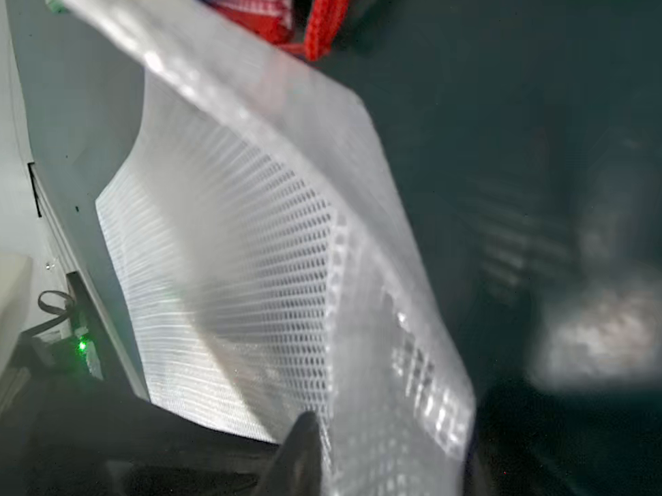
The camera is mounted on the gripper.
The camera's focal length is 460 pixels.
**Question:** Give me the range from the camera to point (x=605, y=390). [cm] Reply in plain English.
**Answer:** Seen from the camera, point (x=605, y=390) lies at a depth of 7.9 cm.

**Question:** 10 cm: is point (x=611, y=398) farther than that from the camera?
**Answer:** No.

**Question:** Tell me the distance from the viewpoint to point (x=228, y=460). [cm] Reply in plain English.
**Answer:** The picture puts point (x=228, y=460) at a depth of 13.4 cm.

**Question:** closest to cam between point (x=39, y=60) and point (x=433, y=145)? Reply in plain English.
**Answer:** For point (x=39, y=60) versus point (x=433, y=145), closer to the camera is point (x=433, y=145).

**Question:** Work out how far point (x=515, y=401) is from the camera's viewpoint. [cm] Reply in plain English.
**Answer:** Point (x=515, y=401) lies at roughly 9.5 cm from the camera.

